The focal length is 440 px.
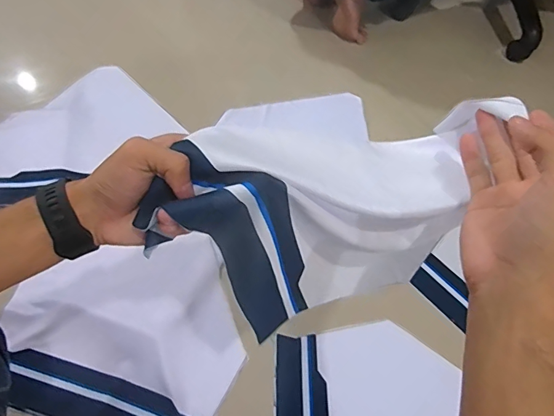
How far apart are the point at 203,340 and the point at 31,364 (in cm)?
28.6

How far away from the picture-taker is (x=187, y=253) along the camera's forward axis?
77.8 cm

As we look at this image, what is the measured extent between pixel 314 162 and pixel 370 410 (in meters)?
0.476

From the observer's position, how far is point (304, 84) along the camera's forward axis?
122.4 cm

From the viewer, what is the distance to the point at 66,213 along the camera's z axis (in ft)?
1.091

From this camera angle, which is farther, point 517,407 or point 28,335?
point 28,335

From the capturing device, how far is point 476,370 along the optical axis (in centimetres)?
28.6

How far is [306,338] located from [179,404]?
9.04 inches

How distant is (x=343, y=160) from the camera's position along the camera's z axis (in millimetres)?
386

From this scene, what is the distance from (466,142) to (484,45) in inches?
44.47

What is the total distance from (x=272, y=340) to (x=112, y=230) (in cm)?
45.7

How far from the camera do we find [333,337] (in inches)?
29.44

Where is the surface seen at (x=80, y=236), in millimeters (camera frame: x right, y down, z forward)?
(-154, 22, 342)

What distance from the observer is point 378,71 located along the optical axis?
124.6cm

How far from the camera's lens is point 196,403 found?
68.5 centimetres

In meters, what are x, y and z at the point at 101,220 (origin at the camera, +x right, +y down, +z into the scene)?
(-0.139, 0.009, 0.345)

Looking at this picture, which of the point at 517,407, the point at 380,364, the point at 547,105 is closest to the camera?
the point at 517,407

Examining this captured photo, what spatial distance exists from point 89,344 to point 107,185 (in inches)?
20.18

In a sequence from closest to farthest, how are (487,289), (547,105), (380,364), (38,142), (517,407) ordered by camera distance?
(517,407)
(487,289)
(380,364)
(38,142)
(547,105)

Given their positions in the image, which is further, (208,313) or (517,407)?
(208,313)

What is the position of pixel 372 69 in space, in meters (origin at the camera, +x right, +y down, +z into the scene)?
(0.271, -0.393, 1.245)

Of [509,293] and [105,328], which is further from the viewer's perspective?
[105,328]

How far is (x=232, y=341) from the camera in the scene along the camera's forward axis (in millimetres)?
737
